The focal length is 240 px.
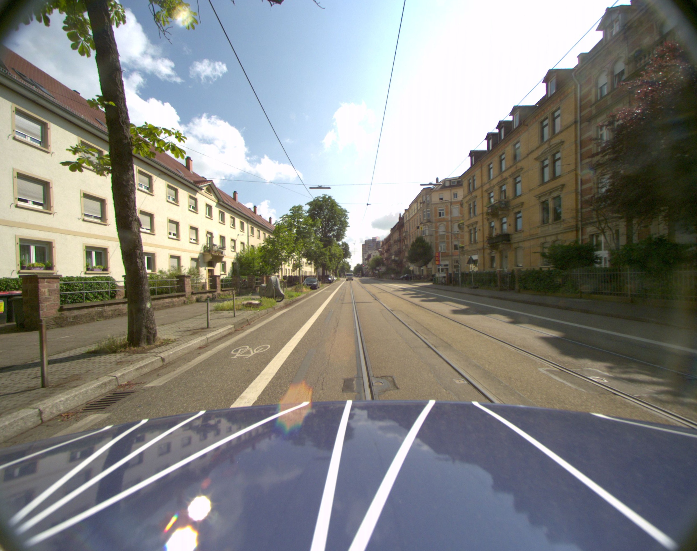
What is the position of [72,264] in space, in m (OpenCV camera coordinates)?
(-14.82, -0.74, 13.06)

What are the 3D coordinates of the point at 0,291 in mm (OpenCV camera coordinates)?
(-11947, 440, 8360)

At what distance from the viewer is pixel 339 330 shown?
292 inches

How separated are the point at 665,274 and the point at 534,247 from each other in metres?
15.4

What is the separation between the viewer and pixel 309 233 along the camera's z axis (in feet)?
75.8

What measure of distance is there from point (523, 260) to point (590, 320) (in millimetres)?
19728

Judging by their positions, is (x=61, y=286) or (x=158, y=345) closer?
(x=158, y=345)

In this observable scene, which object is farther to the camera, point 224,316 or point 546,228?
point 546,228

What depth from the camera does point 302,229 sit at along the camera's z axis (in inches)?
916

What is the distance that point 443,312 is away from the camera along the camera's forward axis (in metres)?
10.0

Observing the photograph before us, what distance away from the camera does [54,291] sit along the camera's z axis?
23.8 feet

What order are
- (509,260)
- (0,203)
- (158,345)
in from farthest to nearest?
(509,260) > (0,203) > (158,345)

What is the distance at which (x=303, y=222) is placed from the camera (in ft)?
75.7

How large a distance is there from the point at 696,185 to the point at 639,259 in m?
2.85

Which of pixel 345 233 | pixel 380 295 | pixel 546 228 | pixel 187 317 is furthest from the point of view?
pixel 345 233

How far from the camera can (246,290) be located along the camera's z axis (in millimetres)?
20613

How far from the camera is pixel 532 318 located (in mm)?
8319

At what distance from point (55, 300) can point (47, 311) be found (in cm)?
33

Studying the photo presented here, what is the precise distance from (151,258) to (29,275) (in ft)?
24.2

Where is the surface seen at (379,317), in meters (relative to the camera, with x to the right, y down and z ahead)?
(1.15, 1.50, 9.39)

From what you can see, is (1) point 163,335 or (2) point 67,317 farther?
(2) point 67,317

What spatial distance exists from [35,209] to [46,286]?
859 cm

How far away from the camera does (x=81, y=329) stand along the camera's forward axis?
7.67 m
